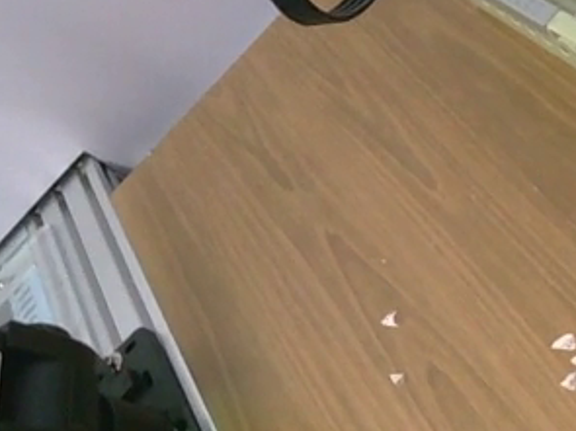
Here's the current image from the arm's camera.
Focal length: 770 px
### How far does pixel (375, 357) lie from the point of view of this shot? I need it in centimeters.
About 43.3 cm.

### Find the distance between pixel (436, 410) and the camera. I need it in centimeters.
About 39.4 cm.

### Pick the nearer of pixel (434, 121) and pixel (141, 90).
Pixel (434, 121).

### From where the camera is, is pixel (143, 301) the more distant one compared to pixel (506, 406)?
Yes.

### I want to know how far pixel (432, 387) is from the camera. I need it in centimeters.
About 40.2 cm.

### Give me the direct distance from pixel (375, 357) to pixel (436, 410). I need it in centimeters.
About 5.3 cm.

